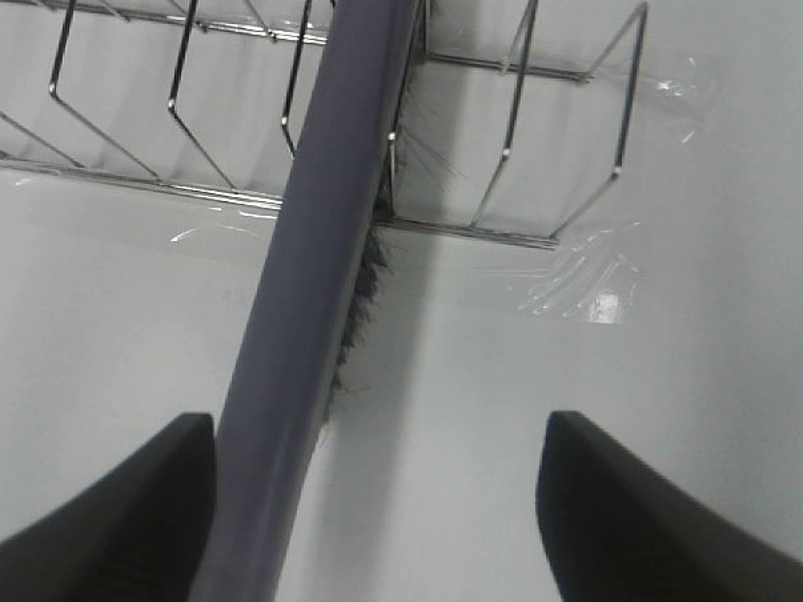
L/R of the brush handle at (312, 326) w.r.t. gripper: left
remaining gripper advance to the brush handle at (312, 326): 9.4 centimeters
